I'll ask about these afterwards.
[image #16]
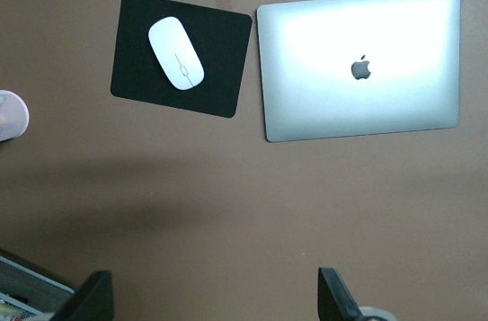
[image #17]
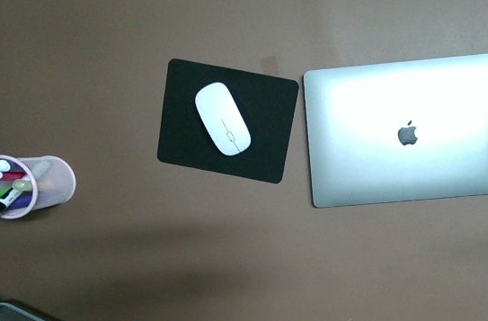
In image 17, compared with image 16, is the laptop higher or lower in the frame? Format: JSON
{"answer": "lower"}
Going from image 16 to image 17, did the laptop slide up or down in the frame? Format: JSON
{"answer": "down"}
